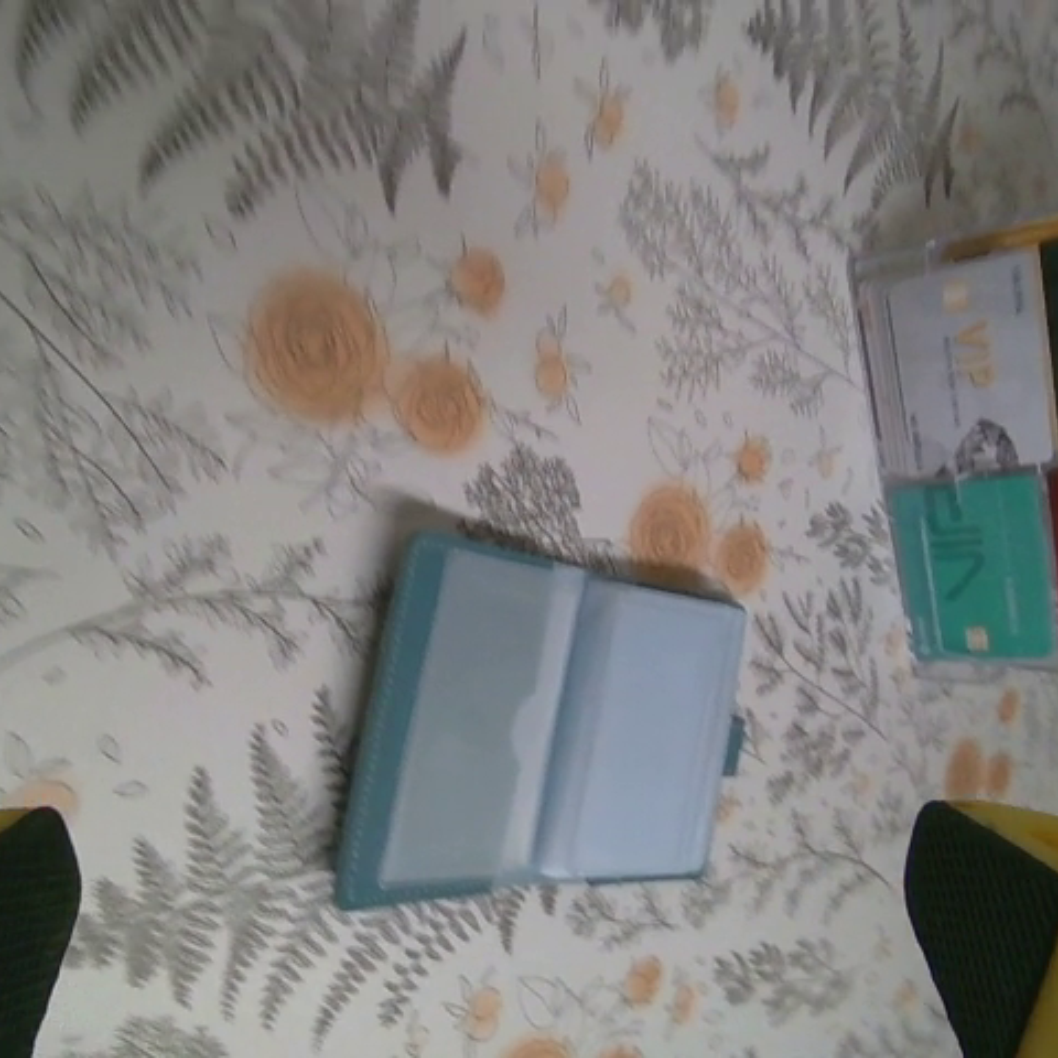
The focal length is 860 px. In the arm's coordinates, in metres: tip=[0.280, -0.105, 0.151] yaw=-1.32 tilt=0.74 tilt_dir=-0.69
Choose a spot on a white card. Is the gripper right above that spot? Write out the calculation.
White card: at (964, 375)
Spot straight below the gripper: (144, 657)
Gap right in the picture ≈ 0.318 m
Gap up in the picture ≈ 0.083 m
Picture right, in the arm's axes = (cos(yaw), sin(yaw)) = (cos(-1.32), sin(-1.32)) = (0.248, -0.969)
Picture up, in the arm's axes = (-sin(yaw), cos(yaw)) = (0.969, 0.248)
Move = gap right × picture right + gap up × picture up = 0.318 × (0.248, -0.969) + 0.083 × (0.969, 0.248) = (0.159, -0.288) m
New position = tip + move = (0.280, -0.105) + (0.159, -0.288) = (0.439, -0.393) m
Length of the move = √(0.159² + (-0.288)²) = 0.329 m
Lined up (within 0.02 m)? 0.329 ≥ 0.02, so no
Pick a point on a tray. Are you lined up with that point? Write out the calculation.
Tray: at (882, 419)
Spot straight below the gripper: (144, 657)
Gap right in the picture ≈ 0.310 m
Gap up in the picture ≈ 0.066 m
Picture right, in the arm's axes = (cos(yaw), sin(yaw)) = (cos(-1.32), sin(-1.32)) = (0.248, -0.969)
Picture up, in the arm's axes = (-sin(yaw), cos(yaw)) = (0.969, 0.248)
Move = gap right × picture right + gap up × picture up = 0.310 × (0.248, -0.969) + 0.066 × (0.969, 0.248) = (0.141, -0.284) m
New position = tip + move = (0.280, -0.105) + (0.141, -0.284) = (0.421, -0.389) m
Length of the move = √(0.141² + (-0.284)²) = 0.317 m
Lined up (within 0.02 m)? 0.317 ≥ 0.02, so no
